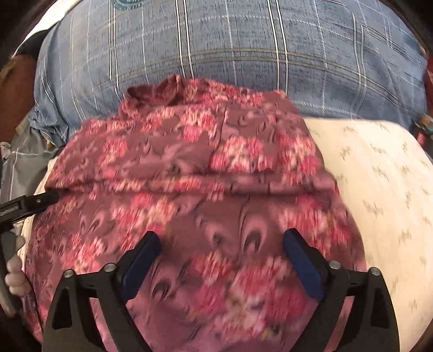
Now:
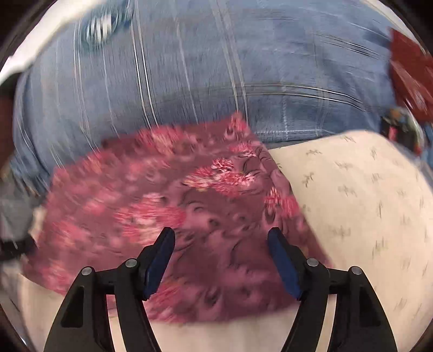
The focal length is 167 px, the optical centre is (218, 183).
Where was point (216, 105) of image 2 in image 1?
[257, 67]
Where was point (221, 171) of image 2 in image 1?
moved
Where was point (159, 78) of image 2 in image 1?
[201, 34]
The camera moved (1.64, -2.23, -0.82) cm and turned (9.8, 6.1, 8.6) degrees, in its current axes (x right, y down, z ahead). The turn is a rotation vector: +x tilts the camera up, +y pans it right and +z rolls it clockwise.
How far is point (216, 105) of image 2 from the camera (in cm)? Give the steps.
In image 1: (257, 67)
Lens distortion: too large to triangulate
Estimated depth ≈ 25.6 cm
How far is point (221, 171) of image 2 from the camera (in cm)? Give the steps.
In image 1: it moved, so can't triangulate
Estimated depth ≈ 18.0 cm
